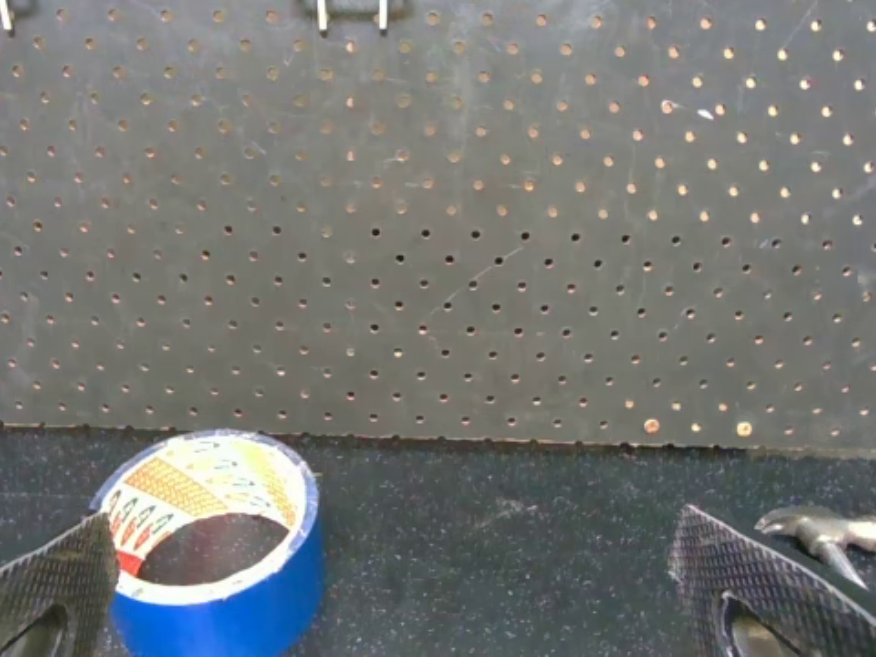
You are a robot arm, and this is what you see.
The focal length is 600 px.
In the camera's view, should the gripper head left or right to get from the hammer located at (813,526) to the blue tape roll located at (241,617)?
left

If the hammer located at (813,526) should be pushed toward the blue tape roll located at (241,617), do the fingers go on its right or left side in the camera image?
right

